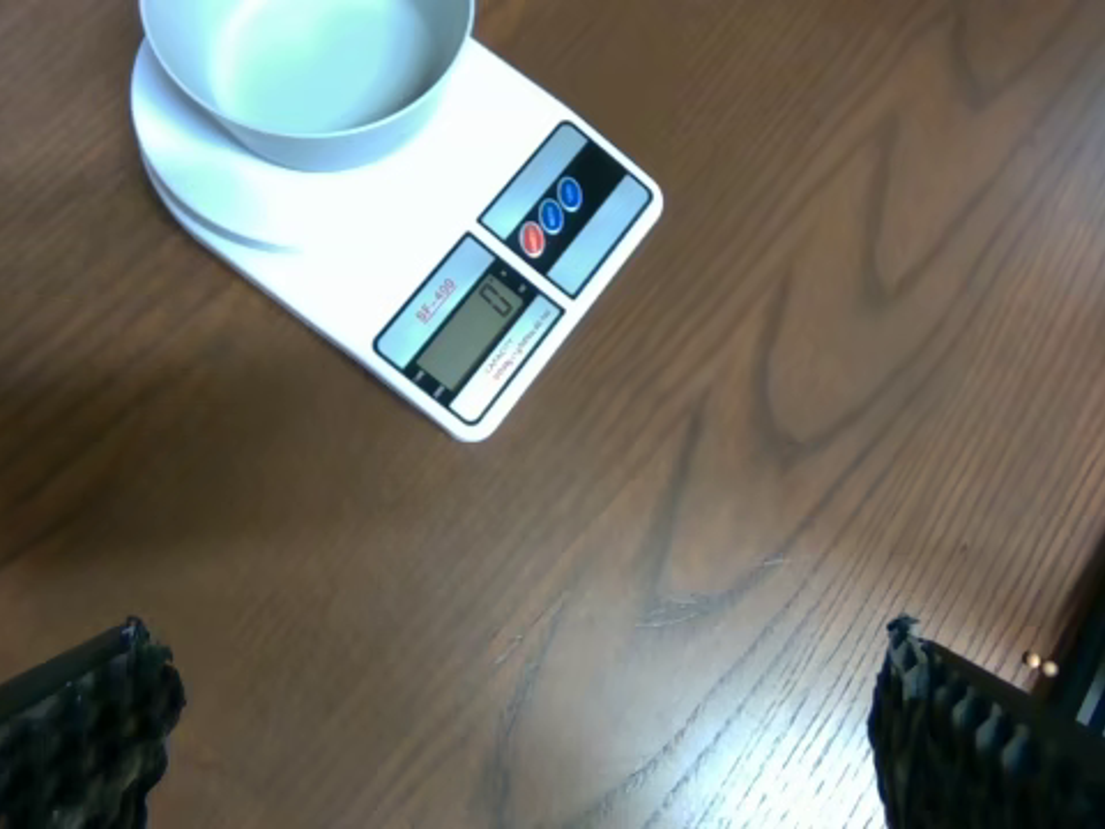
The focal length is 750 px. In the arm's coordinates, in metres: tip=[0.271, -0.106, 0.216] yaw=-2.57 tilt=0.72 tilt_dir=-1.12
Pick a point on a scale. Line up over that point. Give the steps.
Scale: pixel (440, 254)
Where the gripper would land: (469, 630)
Gap right in the image: about -0.017 m
Gap up in the image: about 0.156 m
Image right, in the arm's axes = (cos(yaw), sin(yaw)) = (cos(-2.57), sin(-2.57)) = (-0.841, -0.541)
Image up, in the arm's axes = (-sin(yaw), cos(yaw)) = (0.541, -0.841)
Move = gap right * image right + gap up * image up = -0.017 * (-0.841, -0.541) + 0.156 * (0.541, -0.841) = (0.099, -0.122) m
New position = tip + move = (0.271, -0.106) + (0.099, -0.122) = (0.370, -0.228) m
Length of the move = sqrt(0.099^2 + (-0.122)^2) = 0.157 m
Already lined up (within 0.02 m)? 0.157 >= 0.02, so no
